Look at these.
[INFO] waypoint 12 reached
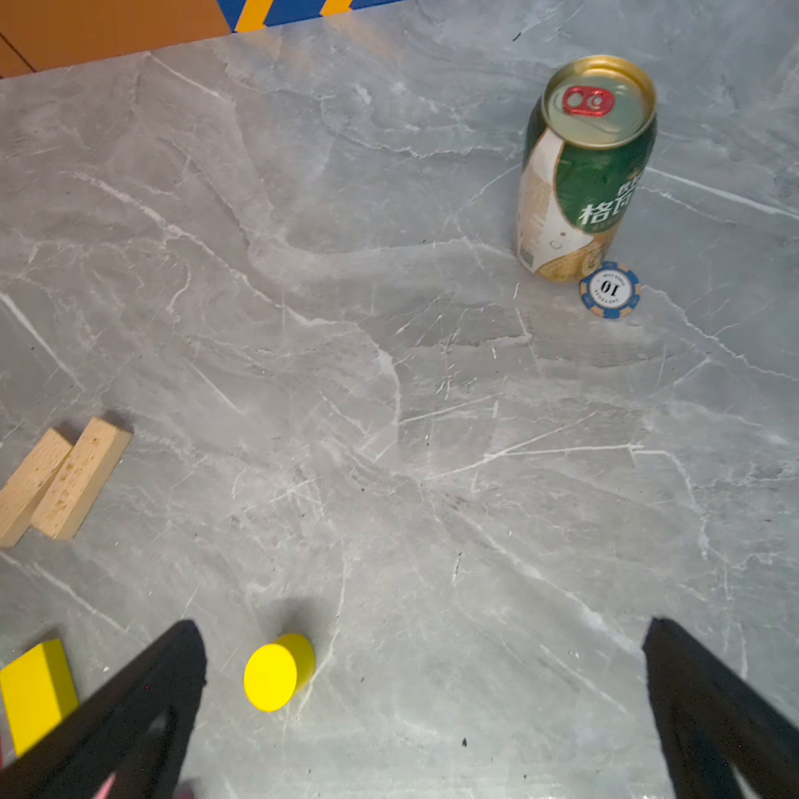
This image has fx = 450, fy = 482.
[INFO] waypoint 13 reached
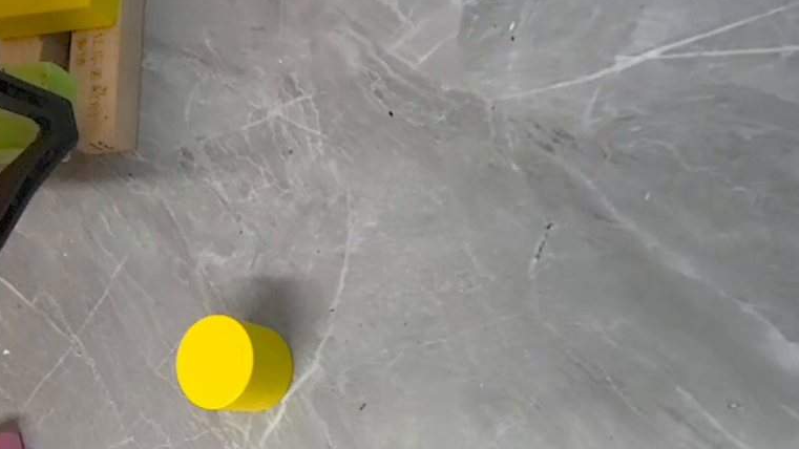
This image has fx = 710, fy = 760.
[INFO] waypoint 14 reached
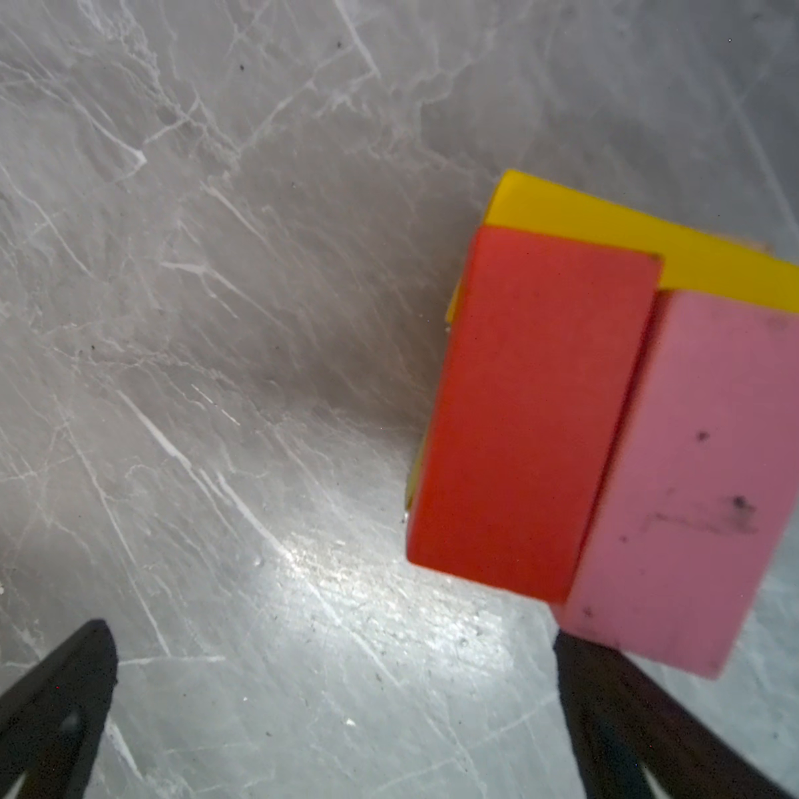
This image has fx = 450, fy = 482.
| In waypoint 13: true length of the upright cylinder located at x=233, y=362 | 41 mm |
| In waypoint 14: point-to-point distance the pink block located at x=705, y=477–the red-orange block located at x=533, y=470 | 27 mm |
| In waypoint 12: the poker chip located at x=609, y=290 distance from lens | 311 mm |
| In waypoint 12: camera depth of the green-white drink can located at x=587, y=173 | 222 mm |
